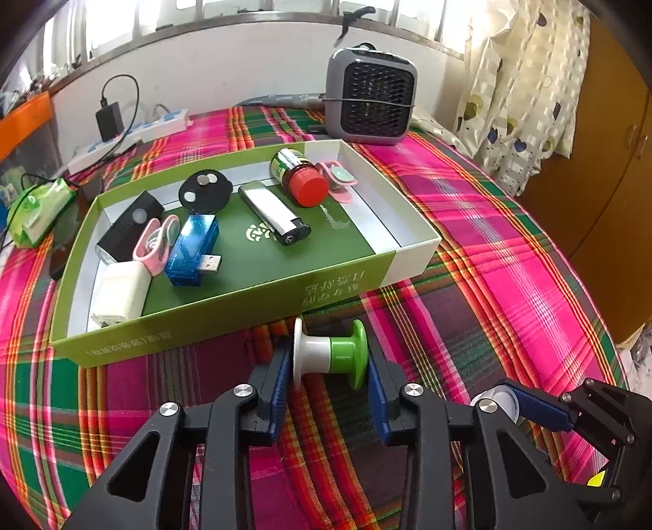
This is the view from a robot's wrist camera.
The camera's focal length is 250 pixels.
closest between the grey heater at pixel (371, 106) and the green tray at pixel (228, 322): green tray
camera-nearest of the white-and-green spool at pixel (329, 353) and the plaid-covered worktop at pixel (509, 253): white-and-green spool
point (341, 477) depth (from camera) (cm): 8.8
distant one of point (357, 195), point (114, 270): point (357, 195)
